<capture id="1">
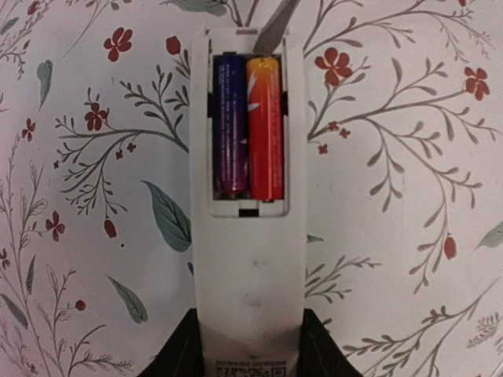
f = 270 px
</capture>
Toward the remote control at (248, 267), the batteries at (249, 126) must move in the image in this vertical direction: down.
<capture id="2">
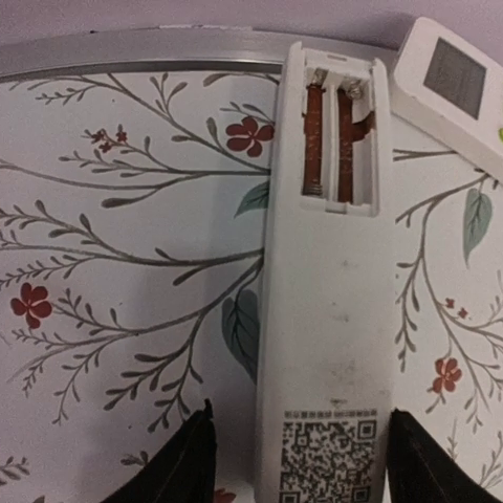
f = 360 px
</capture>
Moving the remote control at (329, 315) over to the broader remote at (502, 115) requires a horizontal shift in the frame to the right.
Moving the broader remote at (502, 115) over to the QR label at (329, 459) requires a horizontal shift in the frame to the left.
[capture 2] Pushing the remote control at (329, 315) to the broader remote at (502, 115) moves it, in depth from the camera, farther
